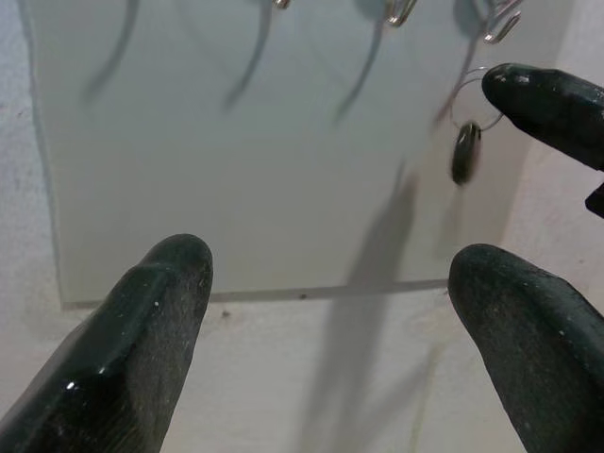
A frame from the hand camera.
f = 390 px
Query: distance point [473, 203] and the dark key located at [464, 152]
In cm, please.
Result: Roughly 4.0 cm
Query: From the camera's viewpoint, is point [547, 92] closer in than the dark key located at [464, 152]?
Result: Yes
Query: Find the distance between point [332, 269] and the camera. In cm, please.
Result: Roughly 26.1 cm
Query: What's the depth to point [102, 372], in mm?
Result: Roughly 55 mm
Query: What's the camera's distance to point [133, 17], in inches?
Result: Roughly 7.0 in
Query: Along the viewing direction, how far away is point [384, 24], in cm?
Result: Roughly 20.8 cm
